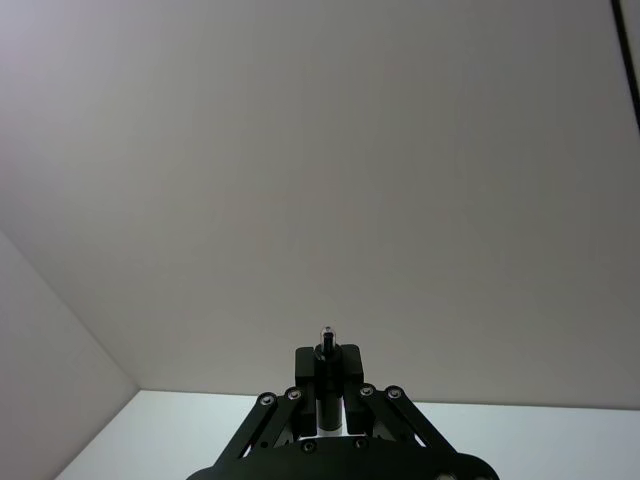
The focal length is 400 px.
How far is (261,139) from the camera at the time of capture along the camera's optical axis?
38.5 centimetres

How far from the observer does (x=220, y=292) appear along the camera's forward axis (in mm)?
555

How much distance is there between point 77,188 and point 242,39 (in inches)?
14.76

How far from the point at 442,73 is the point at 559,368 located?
0.297m

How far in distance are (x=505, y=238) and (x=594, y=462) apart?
217 millimetres

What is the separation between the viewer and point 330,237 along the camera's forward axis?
16.31 inches

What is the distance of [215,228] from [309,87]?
0.225 meters

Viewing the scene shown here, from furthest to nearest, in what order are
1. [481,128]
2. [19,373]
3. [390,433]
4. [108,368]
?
[108,368] > [19,373] > [481,128] > [390,433]

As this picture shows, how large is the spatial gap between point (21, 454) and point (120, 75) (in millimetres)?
687

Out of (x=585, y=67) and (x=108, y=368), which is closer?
(x=585, y=67)

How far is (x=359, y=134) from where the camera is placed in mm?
337

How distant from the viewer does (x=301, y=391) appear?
150mm

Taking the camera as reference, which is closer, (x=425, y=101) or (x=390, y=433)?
(x=390, y=433)

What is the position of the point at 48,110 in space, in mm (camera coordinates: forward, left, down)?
(500, 345, -167)

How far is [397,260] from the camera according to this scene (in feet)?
1.286

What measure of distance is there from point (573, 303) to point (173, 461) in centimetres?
59.1

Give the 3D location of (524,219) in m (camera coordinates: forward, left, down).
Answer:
(0.313, -0.165, -0.017)

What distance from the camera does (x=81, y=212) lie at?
0.597m

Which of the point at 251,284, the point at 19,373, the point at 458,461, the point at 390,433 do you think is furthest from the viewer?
the point at 19,373

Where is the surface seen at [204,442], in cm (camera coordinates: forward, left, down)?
(60.7, 17.6, 31.4)

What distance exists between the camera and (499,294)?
0.360 m

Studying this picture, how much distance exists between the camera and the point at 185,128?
0.420 metres
